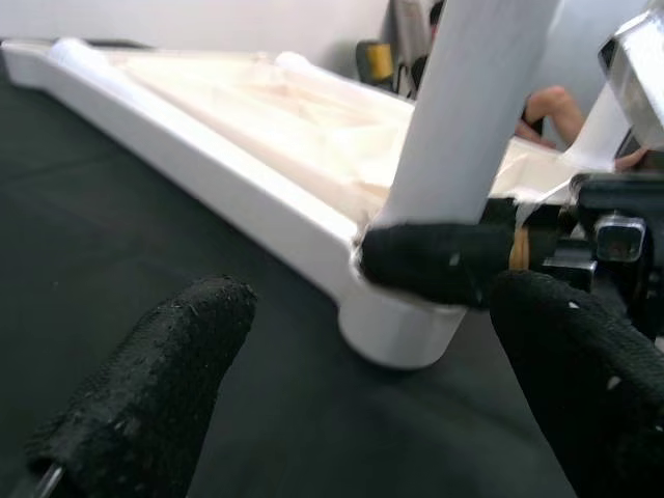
From the lens, point [408, 463] is about 7.1 in away.
The depth of point [577, 475] is 2.8 in.
Point [113, 292] lies at roughly 8.9 in from the camera.
Between point [76, 291] and point [633, 366], the more distant from the lens is point [76, 291].
Comparing point [23, 186] with point [22, 278], the nearer to the camera is point [22, 278].
